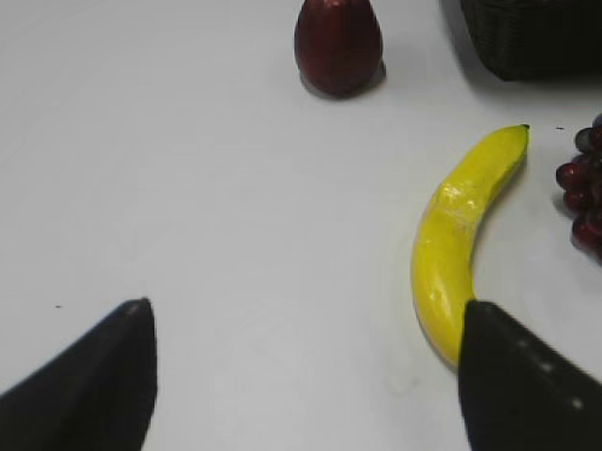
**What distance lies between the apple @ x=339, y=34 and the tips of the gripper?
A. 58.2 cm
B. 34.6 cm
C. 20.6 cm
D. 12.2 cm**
B

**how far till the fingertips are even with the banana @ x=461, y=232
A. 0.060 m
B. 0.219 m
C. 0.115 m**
B

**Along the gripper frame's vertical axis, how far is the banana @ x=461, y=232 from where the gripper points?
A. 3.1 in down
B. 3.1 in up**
A

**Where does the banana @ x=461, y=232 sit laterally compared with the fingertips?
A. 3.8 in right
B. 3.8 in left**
A

